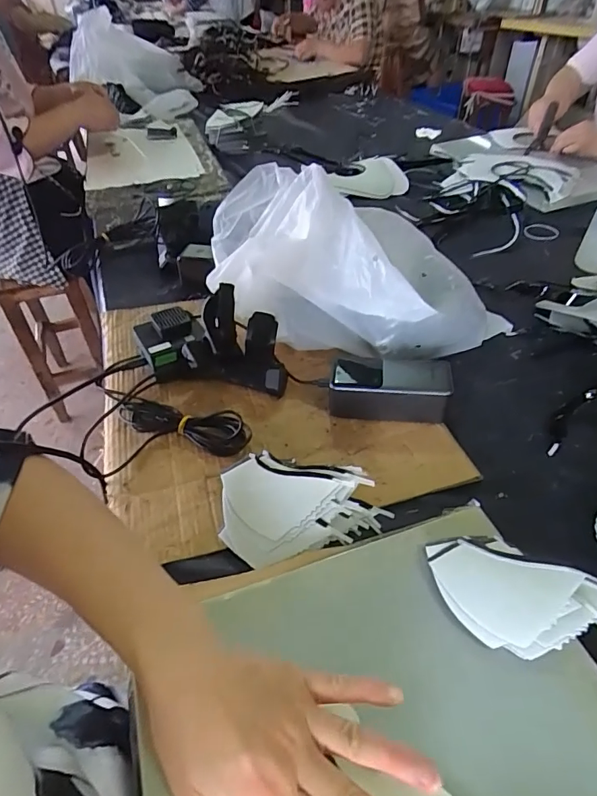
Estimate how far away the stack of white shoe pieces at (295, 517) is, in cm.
41.0
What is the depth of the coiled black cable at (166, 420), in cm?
50.2
